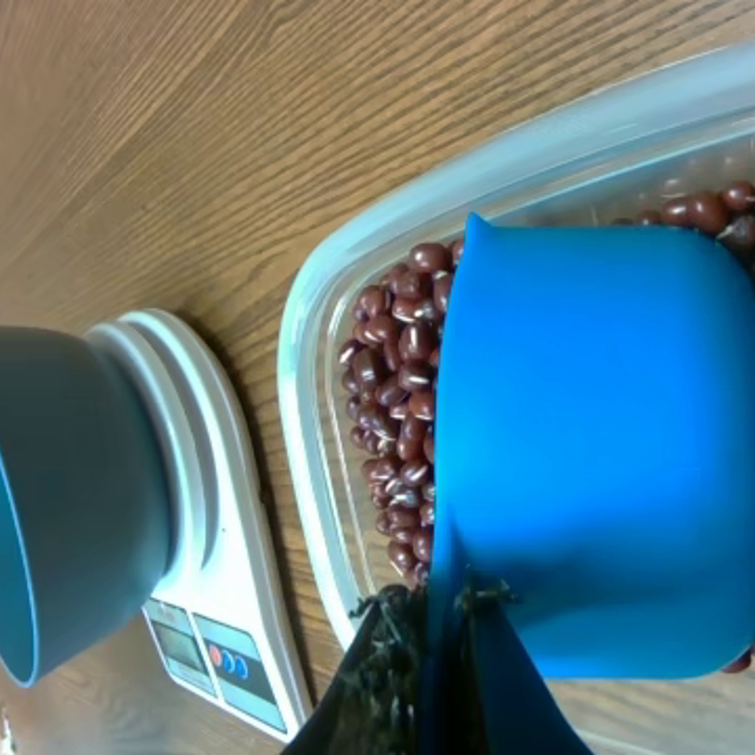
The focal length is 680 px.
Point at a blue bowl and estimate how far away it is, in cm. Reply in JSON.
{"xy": [47, 454], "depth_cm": 25.8}
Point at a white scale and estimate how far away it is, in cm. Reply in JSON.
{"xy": [214, 609], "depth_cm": 34.2}
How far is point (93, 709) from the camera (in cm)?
60.0
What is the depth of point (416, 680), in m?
0.07
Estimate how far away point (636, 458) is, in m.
0.09
